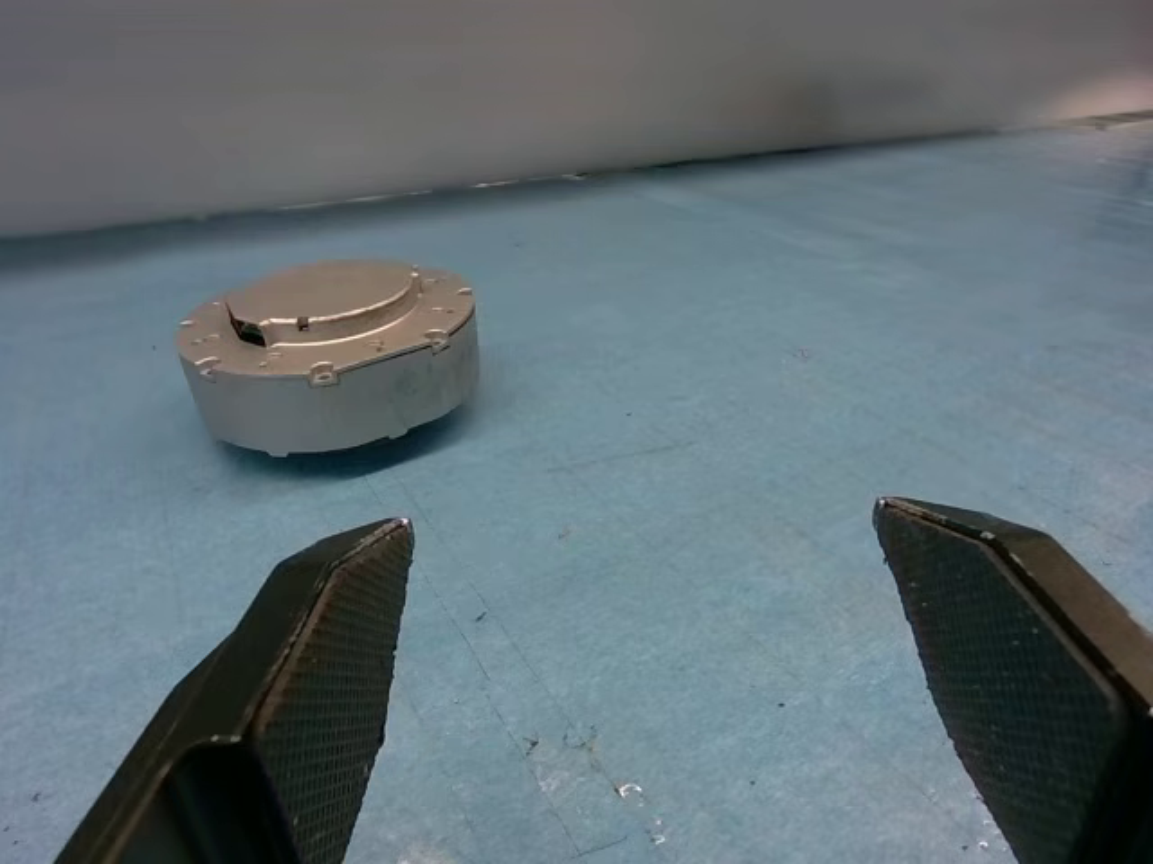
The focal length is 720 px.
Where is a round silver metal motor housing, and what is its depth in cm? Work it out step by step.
Pixel: (330, 355)
Edges: (190, 383), (474, 327)
Apparent size = sqrt((474 - 190)^2 + (383 - 327)^2) = 289 px
Real size: about 8.9 cm
Distance from the camera = focal length * real size / apparent size = 720 * 8.9 / 289 = 22.2 cm
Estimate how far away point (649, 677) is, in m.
0.161
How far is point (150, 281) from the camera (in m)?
0.360
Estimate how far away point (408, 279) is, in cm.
24.4
